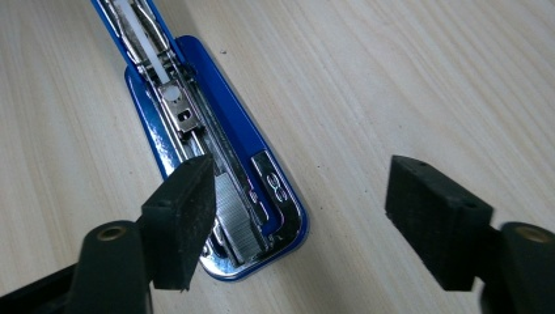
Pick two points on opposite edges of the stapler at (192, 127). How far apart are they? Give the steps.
True size ≈ 5.3 cm
Edge pixels: (150, 146), (241, 106)
Size in pixels = √((241 - 150)² + (146 - 106)²) = 99 px
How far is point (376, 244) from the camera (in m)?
0.144
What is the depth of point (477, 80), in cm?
16.1
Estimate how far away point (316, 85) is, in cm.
16.4
